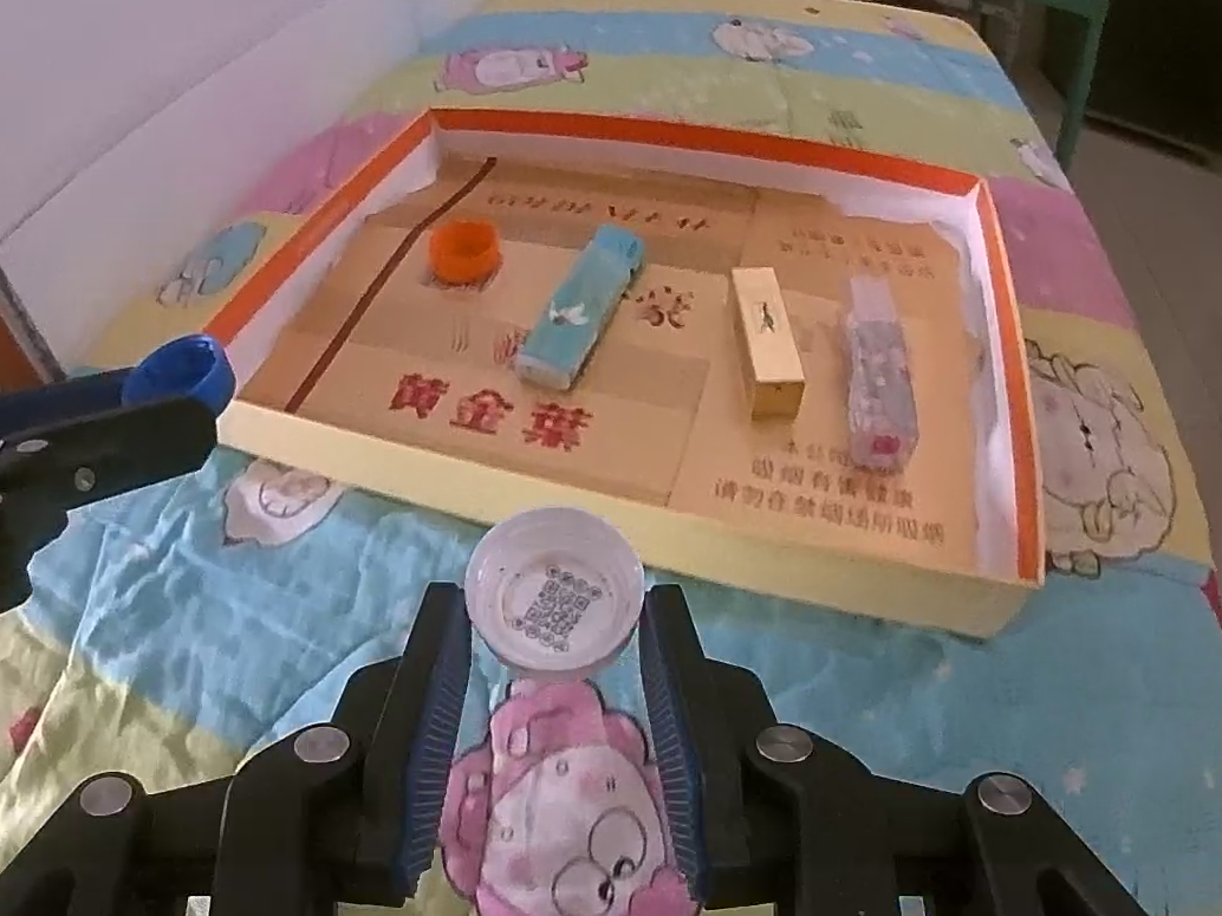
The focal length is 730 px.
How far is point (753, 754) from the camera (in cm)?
7.2
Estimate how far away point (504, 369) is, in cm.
27.5
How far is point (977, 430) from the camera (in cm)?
23.5
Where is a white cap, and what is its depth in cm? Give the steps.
Location: (557, 585)
Edges: (554, 507), (554, 680)
Apparent span = 680 - 507 = 173 px
True span ≈ 3.1 cm
Distance = focal length × true span / apparent span = 730 × 3.1 / 173 = 13.1 cm
